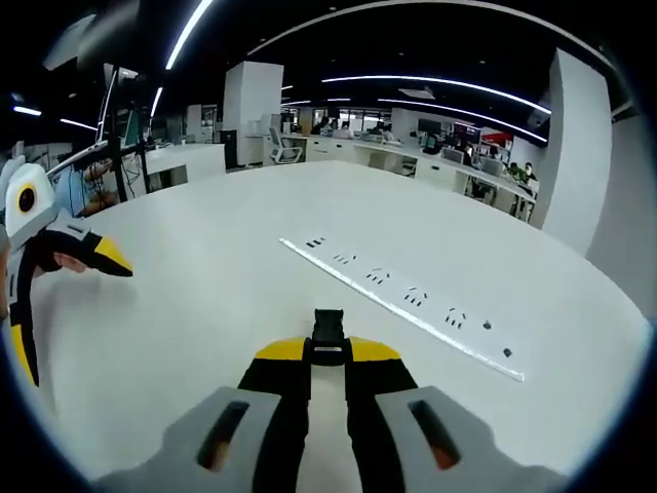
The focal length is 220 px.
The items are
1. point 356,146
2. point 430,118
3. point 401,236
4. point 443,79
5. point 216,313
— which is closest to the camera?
point 216,313

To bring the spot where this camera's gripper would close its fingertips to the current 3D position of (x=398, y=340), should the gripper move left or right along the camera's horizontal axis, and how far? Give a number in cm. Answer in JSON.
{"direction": "right", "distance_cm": 4.1}

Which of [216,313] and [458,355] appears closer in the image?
[458,355]

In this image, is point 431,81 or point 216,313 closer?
point 216,313

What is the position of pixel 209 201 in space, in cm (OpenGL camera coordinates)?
(-22.6, 8.5, -36.8)

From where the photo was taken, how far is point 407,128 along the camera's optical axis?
4137mm

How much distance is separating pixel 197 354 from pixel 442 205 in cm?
51.1

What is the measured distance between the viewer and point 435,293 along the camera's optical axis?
0.621ft

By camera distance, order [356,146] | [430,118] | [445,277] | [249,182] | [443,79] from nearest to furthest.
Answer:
[445,277] < [249,182] < [356,146] < [443,79] < [430,118]

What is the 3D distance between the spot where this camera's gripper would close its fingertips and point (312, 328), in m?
0.033

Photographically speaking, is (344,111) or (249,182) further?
(344,111)

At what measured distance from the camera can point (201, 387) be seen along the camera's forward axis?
9.6 centimetres

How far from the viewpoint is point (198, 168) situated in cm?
161.2

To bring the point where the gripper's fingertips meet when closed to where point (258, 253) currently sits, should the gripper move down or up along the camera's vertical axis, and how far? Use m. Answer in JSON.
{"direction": "up", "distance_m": 0.047}

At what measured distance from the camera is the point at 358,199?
41.6cm

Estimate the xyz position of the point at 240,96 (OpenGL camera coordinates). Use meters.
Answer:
(-1.802, 3.115, -3.443)

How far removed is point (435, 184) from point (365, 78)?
3.629 m

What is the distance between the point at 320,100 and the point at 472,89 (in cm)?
362.6

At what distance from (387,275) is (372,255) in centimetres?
3.8

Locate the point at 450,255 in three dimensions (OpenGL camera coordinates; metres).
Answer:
(0.162, -0.012, -0.254)

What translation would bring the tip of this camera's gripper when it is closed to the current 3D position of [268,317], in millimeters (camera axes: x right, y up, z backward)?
(-56, 1, -27)

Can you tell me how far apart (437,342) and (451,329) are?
0.022 m

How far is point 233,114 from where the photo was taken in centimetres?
376.2

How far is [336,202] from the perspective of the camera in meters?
0.388

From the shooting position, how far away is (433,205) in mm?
438

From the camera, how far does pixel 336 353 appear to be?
0.107m

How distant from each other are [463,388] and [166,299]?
0.249m
